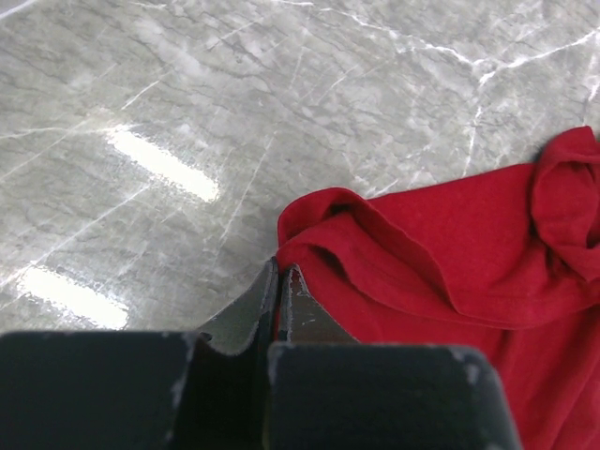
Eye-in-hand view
**nearer the camera? pixel [287, 171] or pixel [95, 257]**
Pixel [95, 257] is the nearer one.

**Find the depth of pixel [202, 279].**
It's 25.7 cm away.

**What depth would a depth sensor at the camera report for pixel [182, 244]?**
Close to 25.2 cm.

**Tell me the distance from the viewpoint to pixel [33, 275].**
It's roughly 22.4 cm from the lens.

**Tell me the distance from the camera to pixel [144, 210].**
The camera is 24.3 cm from pixel [144, 210].

**Pixel [138, 27] is how far from the camera?**
The camera is 23.7 cm from pixel [138, 27].

**What is the true 3D distance from pixel [138, 27] to pixel [182, 244]?**
14.5 cm or so.

